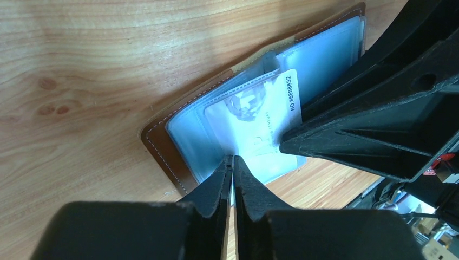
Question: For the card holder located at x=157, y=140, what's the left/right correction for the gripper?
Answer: I'd say 0.04 m left.

